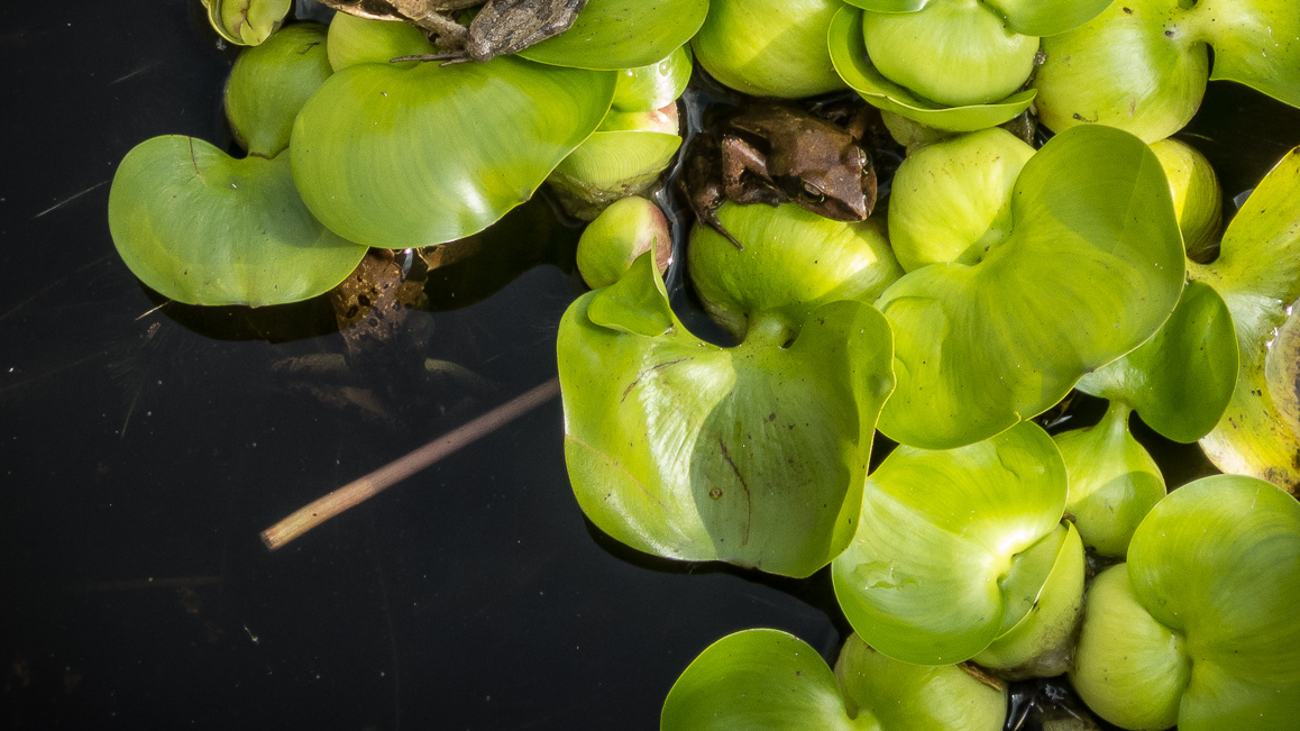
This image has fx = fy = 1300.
What is the real-world size of the submerged stem at its longest? [millimeters] approx. 68 mm
how far apart the submerged stem at (406,464) and the floating plant mat at (812,172)
[millimeters] approx. 102 mm
Do you know how wide the submerged stem is? [millimeters] approx. 4 mm
